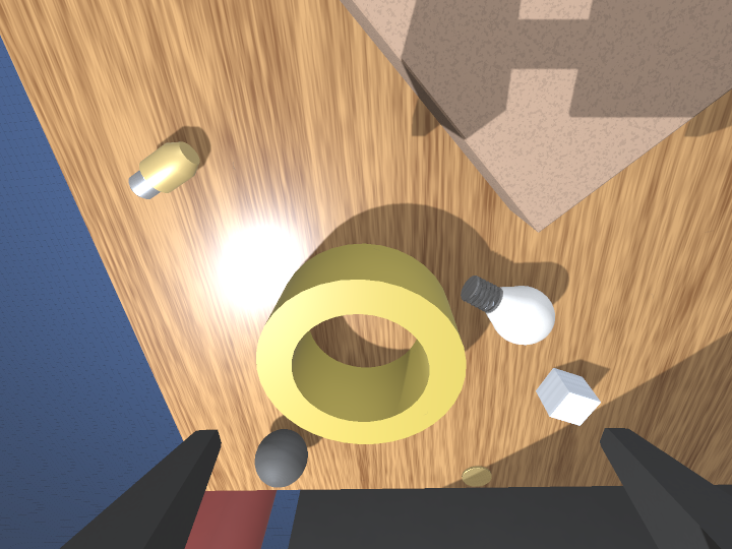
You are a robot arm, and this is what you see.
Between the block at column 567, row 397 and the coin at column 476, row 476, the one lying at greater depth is the coin.
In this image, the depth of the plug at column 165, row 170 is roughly seventeen centimetres.
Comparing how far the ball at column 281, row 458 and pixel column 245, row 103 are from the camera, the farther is the ball at column 281, row 458.
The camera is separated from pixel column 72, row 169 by twenty centimetres.
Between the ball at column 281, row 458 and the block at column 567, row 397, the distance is twenty centimetres.
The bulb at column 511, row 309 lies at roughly nineteen centimetres from the camera.
